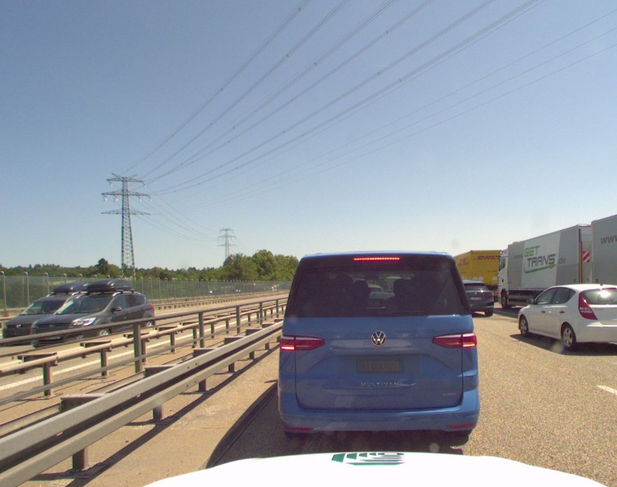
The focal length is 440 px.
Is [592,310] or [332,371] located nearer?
[332,371]

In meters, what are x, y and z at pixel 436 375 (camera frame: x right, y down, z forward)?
(1.13, 1.13, 3.66)

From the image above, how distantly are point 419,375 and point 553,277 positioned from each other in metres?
17.0

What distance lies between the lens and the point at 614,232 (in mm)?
13350

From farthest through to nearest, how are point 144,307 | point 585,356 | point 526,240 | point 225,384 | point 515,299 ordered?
1. point 515,299
2. point 526,240
3. point 144,307
4. point 585,356
5. point 225,384

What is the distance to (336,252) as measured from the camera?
4.37 m

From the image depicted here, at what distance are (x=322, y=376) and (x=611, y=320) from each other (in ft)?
25.8

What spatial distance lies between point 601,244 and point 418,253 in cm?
1418

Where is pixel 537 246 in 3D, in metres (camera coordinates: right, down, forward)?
(10.71, 0.11, 19.58)

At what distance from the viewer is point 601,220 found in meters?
14.0

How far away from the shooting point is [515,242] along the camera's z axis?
24.0m

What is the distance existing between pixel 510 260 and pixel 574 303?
15297mm

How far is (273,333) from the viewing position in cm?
923

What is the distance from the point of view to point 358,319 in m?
3.81

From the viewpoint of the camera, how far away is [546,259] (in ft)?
60.7

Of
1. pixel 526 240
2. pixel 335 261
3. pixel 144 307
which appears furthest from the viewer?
pixel 526 240

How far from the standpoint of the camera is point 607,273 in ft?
44.4

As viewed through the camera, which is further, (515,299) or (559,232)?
(515,299)

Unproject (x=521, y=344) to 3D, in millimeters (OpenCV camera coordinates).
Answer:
(5264, 2435, 10143)

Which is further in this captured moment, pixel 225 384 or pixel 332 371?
pixel 225 384

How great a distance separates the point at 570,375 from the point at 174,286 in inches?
2156

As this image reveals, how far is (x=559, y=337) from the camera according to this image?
9.52 metres

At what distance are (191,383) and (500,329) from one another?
11631mm
